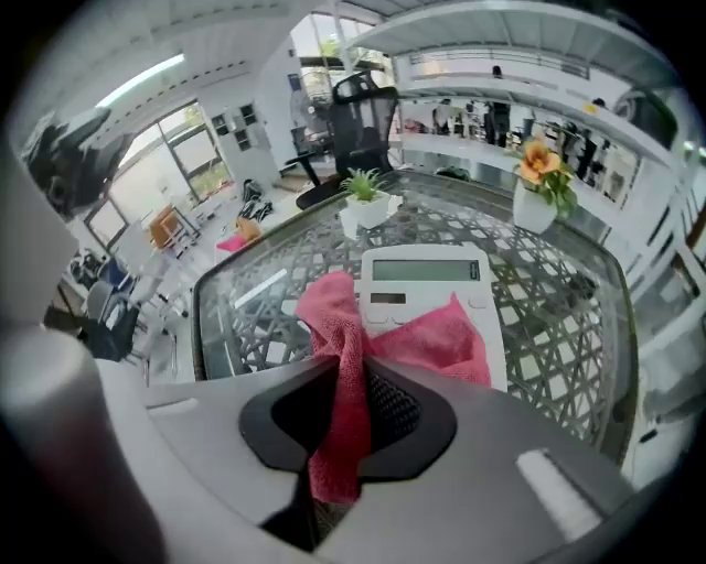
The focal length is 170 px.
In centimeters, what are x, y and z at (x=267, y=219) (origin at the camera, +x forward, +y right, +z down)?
(150.1, -86.5, -56.6)

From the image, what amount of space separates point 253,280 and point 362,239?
18.8 centimetres

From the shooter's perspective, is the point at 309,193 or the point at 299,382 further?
the point at 309,193

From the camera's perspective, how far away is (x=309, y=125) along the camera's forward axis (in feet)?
8.048

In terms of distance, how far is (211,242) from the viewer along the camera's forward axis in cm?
216.9

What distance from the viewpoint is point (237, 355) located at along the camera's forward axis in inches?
6.31

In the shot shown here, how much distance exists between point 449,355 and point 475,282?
0.221ft

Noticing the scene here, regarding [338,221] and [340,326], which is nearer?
[340,326]

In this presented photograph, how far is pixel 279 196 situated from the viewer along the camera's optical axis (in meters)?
2.648

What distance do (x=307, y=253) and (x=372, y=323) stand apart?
17.7 centimetres

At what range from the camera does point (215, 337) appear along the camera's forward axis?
6.99 inches

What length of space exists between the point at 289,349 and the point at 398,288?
0.129 m

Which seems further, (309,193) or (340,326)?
(309,193)

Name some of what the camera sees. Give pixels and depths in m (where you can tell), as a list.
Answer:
- white rectangular desktop calculator (424, 289): 0.137 m
- white pot (533, 212)

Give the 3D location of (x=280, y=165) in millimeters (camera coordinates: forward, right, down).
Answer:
(3173, -1664, -2506)

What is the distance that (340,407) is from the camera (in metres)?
0.087

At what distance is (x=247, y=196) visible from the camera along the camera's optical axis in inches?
110.67

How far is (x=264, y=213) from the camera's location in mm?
1539
